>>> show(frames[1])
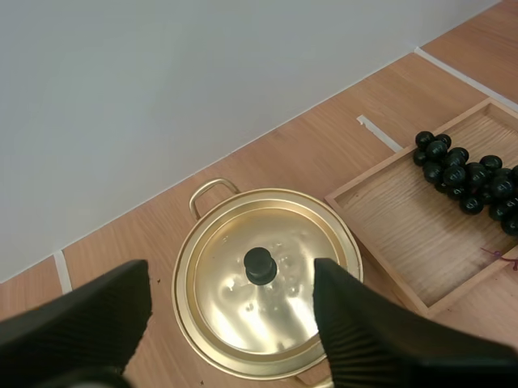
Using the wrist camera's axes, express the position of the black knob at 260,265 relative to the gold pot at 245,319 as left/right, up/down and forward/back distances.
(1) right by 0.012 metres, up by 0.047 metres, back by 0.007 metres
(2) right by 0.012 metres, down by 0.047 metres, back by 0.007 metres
1
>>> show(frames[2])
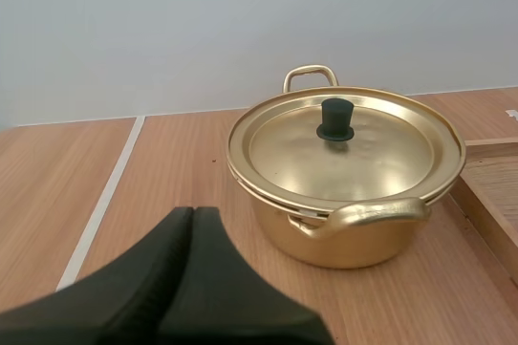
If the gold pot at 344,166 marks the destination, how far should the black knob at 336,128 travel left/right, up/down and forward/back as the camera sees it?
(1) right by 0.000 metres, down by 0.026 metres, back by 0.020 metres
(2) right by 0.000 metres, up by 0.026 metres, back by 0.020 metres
1
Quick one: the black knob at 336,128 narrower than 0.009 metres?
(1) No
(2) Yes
1
